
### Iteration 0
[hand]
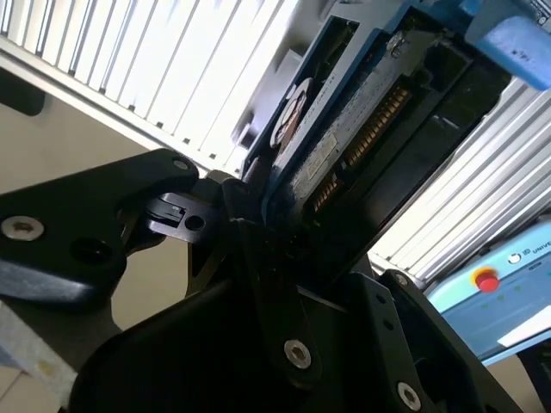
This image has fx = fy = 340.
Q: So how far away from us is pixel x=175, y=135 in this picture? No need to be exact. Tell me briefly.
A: Around 0.46 m.
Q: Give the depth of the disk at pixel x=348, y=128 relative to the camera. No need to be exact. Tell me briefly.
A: About 0.10 m from the camera.

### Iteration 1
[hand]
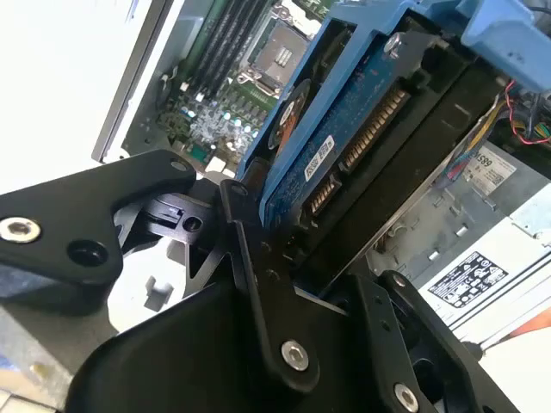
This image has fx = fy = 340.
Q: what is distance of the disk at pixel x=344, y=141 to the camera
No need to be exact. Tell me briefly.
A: 0.09 m from the camera.
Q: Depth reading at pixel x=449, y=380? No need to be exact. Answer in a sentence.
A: It's about 0.09 m away.
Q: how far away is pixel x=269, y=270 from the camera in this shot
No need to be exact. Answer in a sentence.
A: The depth is 0.08 m.
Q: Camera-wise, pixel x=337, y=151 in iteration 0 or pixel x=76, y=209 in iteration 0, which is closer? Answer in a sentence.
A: Pixel x=76, y=209 in iteration 0 is the nearer one.
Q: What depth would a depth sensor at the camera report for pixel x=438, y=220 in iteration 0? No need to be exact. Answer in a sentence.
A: The camera is 0.51 m from pixel x=438, y=220 in iteration 0.
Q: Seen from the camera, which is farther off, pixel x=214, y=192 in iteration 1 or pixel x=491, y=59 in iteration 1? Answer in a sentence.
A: The farther one is pixel x=214, y=192 in iteration 1.
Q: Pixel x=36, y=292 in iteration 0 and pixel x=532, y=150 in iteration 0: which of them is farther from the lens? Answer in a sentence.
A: It would be pixel x=532, y=150 in iteration 0.
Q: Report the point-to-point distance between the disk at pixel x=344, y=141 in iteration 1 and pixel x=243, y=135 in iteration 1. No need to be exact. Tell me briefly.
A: roughly 0.35 m
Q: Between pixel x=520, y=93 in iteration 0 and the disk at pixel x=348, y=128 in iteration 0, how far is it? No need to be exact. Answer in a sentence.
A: I get 0.43 m.
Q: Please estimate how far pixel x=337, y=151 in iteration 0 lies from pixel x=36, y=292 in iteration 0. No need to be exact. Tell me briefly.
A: Close to 0.08 m.
